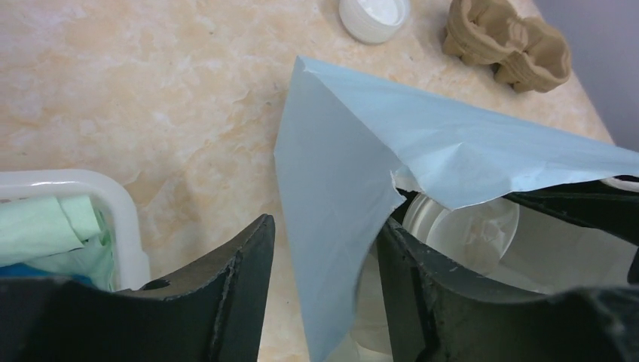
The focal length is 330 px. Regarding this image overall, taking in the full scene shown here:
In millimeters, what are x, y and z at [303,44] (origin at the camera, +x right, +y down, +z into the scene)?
(-29, -180, 430)

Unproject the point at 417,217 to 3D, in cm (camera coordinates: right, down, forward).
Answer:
(5.7, 2.2, 20.0)

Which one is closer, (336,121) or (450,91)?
(336,121)

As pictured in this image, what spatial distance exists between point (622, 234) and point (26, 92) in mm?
453

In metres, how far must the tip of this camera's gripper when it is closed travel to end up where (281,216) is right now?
0.219

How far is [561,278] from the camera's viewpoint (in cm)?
20.6

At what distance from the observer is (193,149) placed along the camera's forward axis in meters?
0.345

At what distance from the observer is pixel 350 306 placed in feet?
0.460

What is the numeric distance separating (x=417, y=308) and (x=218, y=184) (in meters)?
0.296

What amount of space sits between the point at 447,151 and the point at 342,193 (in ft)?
0.170

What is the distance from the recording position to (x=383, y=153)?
0.440 feet

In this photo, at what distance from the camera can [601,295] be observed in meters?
0.033

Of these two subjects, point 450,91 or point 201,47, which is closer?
point 201,47

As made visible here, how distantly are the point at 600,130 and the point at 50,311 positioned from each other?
82.2cm

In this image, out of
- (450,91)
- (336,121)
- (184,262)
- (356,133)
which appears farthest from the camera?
(450,91)

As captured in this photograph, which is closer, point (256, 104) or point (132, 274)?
point (132, 274)

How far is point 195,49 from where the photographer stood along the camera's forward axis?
1.230 feet

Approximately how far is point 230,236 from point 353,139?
223 millimetres

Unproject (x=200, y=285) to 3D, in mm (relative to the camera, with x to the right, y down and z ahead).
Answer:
(-27, 23, 70)

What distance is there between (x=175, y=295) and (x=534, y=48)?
65.0cm

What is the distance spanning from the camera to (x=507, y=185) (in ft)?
0.386

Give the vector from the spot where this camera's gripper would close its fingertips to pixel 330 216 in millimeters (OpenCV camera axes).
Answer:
(3, -1, 19)

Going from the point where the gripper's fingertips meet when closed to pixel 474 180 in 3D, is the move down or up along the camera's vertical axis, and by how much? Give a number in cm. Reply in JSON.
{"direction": "up", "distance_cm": 1.9}

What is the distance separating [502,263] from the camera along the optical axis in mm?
234

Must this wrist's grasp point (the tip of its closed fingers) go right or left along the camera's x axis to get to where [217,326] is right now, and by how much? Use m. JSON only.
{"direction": "left", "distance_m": 0.024}

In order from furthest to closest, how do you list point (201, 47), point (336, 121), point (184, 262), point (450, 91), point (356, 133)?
point (450, 91) → point (201, 47) → point (184, 262) → point (336, 121) → point (356, 133)

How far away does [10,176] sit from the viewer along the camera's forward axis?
0.653 ft
